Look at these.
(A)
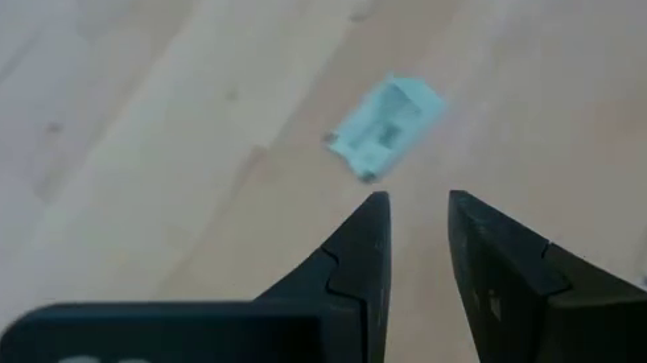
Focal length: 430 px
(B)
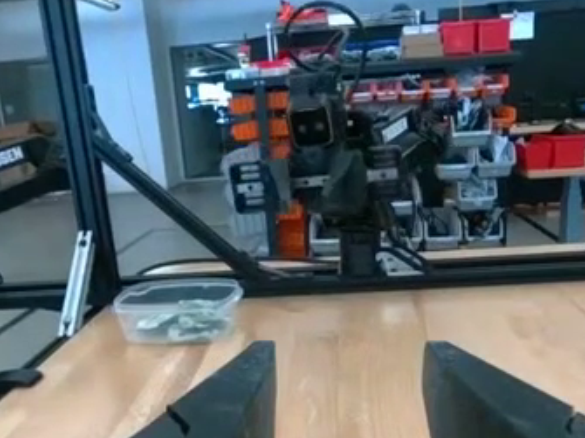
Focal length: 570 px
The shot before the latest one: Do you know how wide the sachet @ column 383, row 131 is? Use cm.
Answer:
My estimate is 3.5 cm.
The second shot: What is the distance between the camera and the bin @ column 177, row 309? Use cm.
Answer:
64.6 cm.
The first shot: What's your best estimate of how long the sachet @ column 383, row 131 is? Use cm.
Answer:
I'd put the sachet @ column 383, row 131 at 5.9 cm.
